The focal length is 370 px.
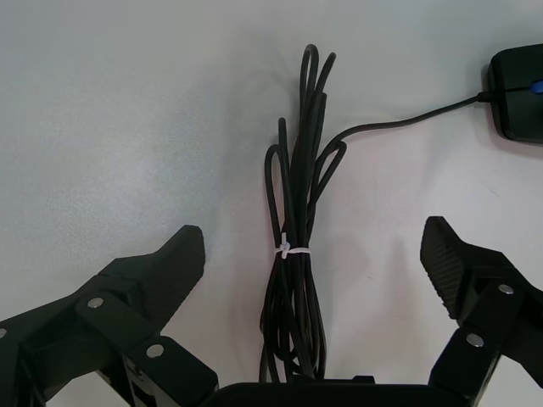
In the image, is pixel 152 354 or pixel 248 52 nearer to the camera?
pixel 152 354

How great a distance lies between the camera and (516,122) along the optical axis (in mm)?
191

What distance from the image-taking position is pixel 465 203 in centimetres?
18.9

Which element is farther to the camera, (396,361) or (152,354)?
(396,361)

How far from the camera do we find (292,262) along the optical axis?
0.543 ft

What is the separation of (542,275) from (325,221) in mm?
125

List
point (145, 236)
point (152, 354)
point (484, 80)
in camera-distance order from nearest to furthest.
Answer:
point (152, 354)
point (145, 236)
point (484, 80)

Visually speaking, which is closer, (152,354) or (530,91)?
(152,354)

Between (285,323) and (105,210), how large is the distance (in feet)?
0.31

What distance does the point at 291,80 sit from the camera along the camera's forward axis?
185mm

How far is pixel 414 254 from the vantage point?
0.601ft

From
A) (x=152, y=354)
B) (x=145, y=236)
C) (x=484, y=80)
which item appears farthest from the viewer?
(x=484, y=80)

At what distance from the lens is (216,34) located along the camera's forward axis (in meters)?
0.18

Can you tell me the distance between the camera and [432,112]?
192 mm

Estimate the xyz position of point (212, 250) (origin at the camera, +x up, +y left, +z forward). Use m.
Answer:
(-0.022, 0.027, 0.171)

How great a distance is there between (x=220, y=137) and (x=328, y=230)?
6.8 centimetres

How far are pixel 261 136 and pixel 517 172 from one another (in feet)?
0.47

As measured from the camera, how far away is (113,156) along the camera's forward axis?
0.17 meters

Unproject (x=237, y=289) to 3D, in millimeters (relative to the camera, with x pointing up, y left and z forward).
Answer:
(-39, 15, 168)

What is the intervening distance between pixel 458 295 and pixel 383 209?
7.1 centimetres

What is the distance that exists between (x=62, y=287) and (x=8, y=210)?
4.0 centimetres

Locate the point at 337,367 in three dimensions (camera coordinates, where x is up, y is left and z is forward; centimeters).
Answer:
(-7.8, -3.1, 17.3)

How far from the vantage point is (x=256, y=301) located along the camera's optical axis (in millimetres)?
172
